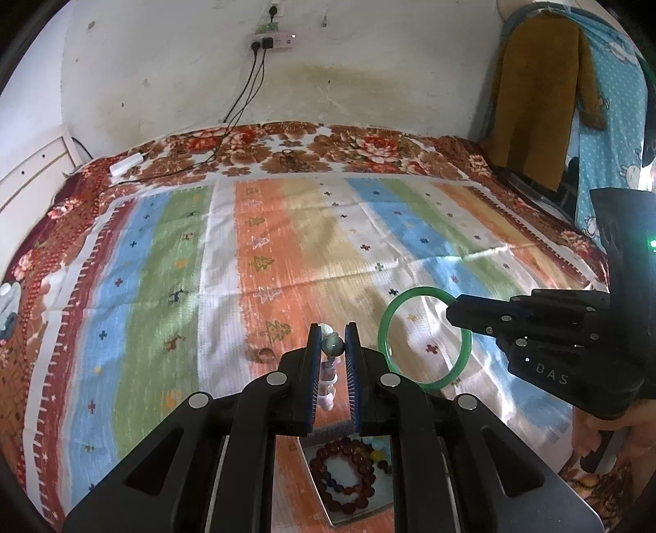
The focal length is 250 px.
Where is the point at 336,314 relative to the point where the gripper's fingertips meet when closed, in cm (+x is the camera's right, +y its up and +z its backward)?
(0.6, -2.7, -21.9)

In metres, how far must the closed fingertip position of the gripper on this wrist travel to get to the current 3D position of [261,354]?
0.19

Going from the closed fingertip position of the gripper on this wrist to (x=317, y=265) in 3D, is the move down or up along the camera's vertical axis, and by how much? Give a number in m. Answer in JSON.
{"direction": "up", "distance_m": 0.043}

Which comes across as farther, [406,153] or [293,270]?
[406,153]

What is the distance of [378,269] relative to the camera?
42.6 cm

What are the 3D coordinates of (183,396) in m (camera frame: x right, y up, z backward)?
(-0.166, -0.141, -0.221)

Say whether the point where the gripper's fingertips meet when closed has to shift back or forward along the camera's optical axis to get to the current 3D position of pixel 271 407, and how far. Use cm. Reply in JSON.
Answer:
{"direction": "back", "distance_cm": 6.5}

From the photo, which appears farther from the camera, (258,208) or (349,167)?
(349,167)

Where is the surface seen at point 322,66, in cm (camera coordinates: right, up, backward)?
(-3.9, 81.0, -75.8)

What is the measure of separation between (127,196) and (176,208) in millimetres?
239

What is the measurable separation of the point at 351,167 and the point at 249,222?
0.47 meters

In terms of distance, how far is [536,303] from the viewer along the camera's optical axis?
0.13 metres

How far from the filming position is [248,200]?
552 mm

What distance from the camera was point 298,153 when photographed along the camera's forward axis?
0.81m

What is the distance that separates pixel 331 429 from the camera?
18.3cm

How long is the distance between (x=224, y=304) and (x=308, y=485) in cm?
25.9

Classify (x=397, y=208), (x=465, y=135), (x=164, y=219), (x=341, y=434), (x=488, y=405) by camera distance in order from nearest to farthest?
1. (x=341, y=434)
2. (x=488, y=405)
3. (x=164, y=219)
4. (x=397, y=208)
5. (x=465, y=135)

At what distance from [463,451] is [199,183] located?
0.75 m

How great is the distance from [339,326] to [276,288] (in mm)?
112

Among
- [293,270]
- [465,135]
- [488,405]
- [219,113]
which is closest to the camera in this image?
[488,405]

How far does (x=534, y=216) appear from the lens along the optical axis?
76.3 centimetres

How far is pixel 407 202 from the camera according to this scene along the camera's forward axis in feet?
2.14

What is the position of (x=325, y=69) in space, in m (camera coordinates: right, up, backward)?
(-0.026, 0.803, -0.770)

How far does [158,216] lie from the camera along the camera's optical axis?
0.48 metres

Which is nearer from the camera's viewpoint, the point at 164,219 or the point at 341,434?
the point at 341,434

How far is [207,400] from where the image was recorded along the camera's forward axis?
0.06m

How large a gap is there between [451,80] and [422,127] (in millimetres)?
324
